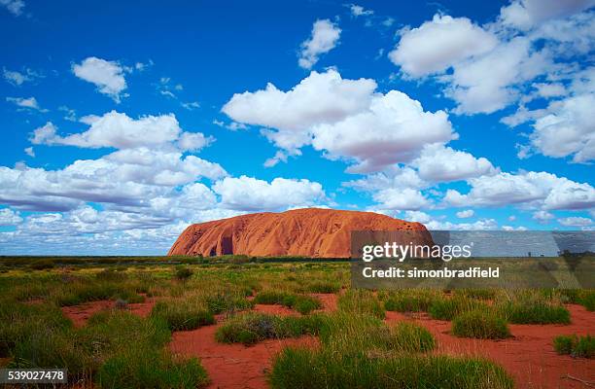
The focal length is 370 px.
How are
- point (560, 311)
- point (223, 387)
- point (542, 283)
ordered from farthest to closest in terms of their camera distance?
point (542, 283), point (560, 311), point (223, 387)

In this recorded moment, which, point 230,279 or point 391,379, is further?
point 230,279

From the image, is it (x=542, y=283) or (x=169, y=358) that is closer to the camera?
(x=169, y=358)

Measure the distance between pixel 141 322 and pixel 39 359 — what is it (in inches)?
96.1

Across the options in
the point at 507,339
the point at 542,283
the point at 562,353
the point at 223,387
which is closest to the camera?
the point at 223,387

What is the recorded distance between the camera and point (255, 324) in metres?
8.34

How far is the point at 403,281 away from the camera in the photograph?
67.0ft

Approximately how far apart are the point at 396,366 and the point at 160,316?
692cm

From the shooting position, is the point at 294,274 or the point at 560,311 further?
the point at 294,274

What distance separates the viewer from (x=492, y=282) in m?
17.5

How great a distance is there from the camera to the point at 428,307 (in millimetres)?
11820

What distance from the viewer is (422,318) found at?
34.3 ft

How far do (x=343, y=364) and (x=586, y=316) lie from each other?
1009 centimetres

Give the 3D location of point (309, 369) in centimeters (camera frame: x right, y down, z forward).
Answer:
(15, 216, 459)

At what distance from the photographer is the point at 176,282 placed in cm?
2189

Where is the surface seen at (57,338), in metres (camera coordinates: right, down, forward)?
(-3.84, 2.31, 5.94)

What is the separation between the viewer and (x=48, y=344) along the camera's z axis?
570 cm

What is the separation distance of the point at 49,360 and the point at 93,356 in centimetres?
60

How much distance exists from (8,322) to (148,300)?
8017mm

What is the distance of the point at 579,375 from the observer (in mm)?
5270

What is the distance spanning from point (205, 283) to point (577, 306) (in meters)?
16.0

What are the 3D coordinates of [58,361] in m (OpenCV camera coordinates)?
(-3.55, 2.48, 5.52)

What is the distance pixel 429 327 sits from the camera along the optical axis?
901 cm
